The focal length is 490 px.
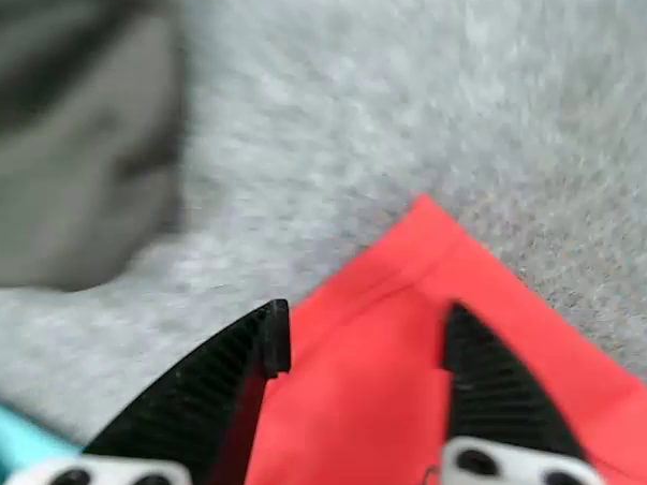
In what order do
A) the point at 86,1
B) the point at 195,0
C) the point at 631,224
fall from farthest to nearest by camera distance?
the point at 631,224, the point at 195,0, the point at 86,1

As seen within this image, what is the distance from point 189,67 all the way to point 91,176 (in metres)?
0.042

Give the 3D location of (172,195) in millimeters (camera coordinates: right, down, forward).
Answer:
(-42, -13, 133)

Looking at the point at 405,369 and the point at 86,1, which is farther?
the point at 405,369

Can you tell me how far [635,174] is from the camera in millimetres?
160

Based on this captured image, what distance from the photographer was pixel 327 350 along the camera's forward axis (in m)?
0.158

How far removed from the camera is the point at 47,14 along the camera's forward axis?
10.0 cm

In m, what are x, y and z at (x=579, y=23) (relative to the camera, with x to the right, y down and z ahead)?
(0.074, -0.064, 0.143)

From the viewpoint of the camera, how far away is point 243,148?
144 mm

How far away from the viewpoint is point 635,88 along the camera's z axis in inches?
5.92

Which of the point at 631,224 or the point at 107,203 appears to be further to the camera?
the point at 631,224

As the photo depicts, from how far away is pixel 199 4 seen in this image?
13.1 centimetres

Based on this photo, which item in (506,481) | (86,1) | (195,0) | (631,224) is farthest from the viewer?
(631,224)

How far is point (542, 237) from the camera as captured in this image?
16.4 centimetres

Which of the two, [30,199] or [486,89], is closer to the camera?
[30,199]

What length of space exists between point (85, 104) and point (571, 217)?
14.8 centimetres

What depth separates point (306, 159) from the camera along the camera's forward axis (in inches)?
5.80

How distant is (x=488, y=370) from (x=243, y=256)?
3.25 inches

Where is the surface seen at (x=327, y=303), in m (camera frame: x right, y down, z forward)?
(0.001, 0.019, 0.157)

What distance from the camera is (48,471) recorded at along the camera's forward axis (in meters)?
0.071

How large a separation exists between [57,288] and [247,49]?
3.17 inches

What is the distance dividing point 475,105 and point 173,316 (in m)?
0.115

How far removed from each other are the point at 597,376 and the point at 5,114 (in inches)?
7.46
